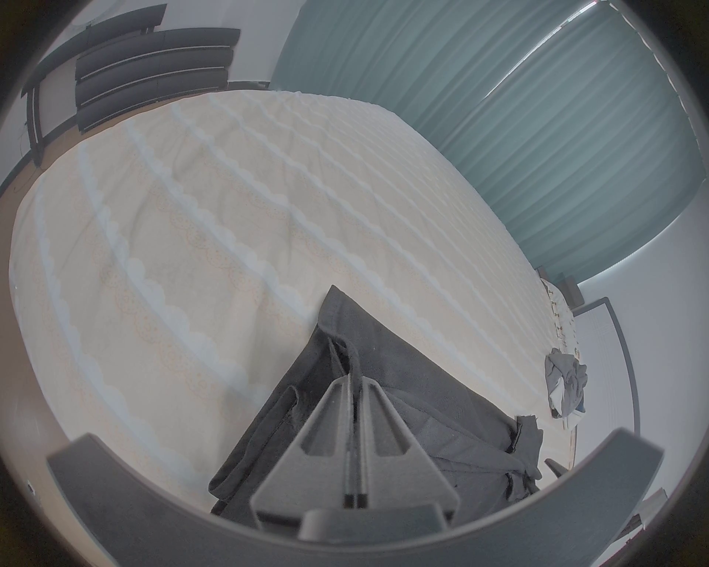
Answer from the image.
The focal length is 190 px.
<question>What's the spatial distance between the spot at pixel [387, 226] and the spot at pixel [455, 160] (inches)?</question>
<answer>Approximately 52.8 in</answer>
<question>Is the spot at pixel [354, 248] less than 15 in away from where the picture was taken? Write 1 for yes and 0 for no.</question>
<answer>1</answer>
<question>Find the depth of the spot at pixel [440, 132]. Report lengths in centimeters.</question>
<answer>Approximately 104.1 cm</answer>
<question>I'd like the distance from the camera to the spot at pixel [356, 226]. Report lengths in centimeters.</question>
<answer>Approximately 23.9 cm</answer>
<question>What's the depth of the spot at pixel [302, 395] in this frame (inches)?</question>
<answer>Approximately 4.7 in</answer>
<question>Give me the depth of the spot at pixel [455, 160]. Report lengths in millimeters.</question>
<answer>Approximately 1120 mm</answer>
